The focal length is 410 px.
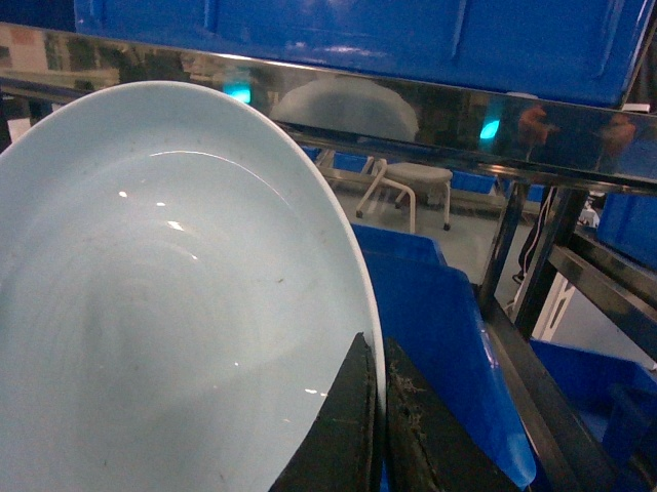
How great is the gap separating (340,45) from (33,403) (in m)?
0.27

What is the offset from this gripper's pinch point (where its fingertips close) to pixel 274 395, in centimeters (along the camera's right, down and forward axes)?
(-2.5, 1.6, 1.2)

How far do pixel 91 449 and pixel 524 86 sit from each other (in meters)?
0.31

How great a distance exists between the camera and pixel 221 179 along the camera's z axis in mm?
130

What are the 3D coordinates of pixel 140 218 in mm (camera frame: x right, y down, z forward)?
(-66, -13, 141)

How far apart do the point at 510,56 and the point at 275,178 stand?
0.778 feet

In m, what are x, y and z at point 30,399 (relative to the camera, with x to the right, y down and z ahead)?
(-0.099, 0.047, 0.136)

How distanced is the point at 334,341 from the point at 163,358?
0.06 meters

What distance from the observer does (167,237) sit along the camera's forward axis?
0.448ft

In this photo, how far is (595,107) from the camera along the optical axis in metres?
0.28

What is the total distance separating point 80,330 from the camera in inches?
5.50

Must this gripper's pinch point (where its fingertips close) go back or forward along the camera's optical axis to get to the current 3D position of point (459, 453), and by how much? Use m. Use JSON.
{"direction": "back", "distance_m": 0.036}

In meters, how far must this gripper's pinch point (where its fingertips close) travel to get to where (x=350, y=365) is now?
0.02

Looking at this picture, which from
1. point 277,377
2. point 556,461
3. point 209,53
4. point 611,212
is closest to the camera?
point 277,377

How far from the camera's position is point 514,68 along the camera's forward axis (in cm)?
27.8

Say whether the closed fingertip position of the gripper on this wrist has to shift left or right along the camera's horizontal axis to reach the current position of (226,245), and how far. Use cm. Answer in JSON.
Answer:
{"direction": "left", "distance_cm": 4.2}

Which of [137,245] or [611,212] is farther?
[611,212]

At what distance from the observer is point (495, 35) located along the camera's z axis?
27.4 cm

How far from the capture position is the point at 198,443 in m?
0.12

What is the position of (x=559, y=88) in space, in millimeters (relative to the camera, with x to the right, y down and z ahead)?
(155, -114, 278)

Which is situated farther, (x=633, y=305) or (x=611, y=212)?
(x=611, y=212)

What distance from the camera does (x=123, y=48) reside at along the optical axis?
0.30m

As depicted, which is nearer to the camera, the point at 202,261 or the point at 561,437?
the point at 202,261

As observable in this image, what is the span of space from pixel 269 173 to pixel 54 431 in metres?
0.11

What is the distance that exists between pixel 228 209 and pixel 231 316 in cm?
3.3

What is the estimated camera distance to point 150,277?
135 mm

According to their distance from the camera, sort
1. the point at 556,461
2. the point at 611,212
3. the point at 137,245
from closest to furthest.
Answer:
the point at 137,245 < the point at 556,461 < the point at 611,212
